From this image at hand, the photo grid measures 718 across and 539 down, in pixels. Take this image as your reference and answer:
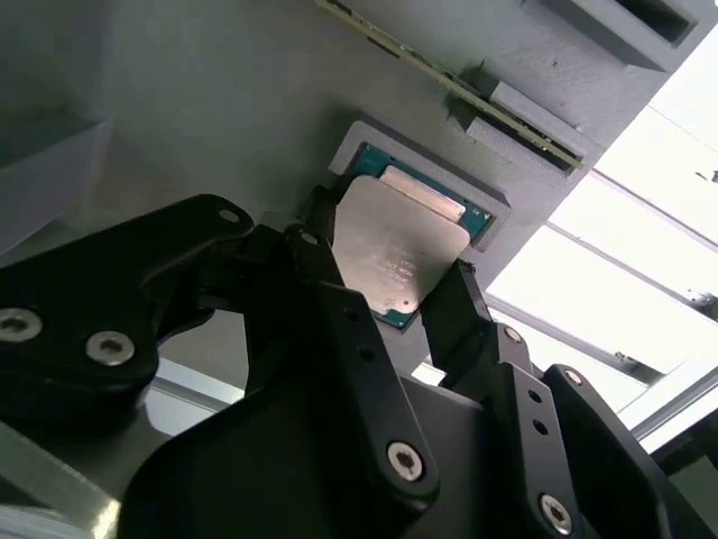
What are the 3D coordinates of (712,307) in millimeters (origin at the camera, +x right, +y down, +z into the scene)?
(145, 16, 179)

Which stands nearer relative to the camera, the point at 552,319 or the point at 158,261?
the point at 158,261

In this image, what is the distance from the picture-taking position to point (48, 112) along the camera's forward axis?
0.141 metres

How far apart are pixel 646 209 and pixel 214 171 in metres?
0.152

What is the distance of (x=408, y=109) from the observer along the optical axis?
0.136 meters

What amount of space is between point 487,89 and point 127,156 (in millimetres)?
116

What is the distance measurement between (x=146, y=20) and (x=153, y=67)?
0.041ft

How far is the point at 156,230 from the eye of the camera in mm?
89

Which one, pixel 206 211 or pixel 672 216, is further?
pixel 672 216

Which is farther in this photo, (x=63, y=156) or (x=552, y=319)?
(x=552, y=319)

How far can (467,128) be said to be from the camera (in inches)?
4.57

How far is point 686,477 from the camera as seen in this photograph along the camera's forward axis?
1.455m

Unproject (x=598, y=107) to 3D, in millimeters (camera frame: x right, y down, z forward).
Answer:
(73, -48, 133)

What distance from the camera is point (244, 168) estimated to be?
0.148 m

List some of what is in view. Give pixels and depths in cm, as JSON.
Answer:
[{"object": "cpu", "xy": [393, 253], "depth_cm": 14.3}, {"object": "grey fixture", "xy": [226, 112], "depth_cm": 13.9}]

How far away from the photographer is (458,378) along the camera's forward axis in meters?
0.119

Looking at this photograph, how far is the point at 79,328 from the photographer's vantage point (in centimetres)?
6.2

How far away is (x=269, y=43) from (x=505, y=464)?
0.123m
